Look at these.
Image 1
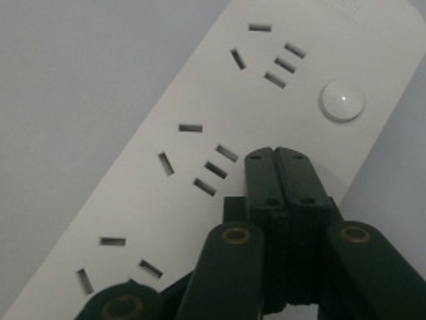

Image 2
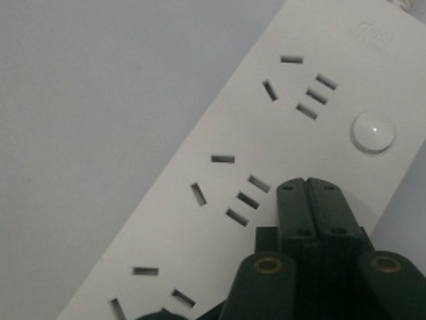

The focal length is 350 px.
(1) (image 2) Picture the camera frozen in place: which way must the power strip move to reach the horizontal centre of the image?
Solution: left
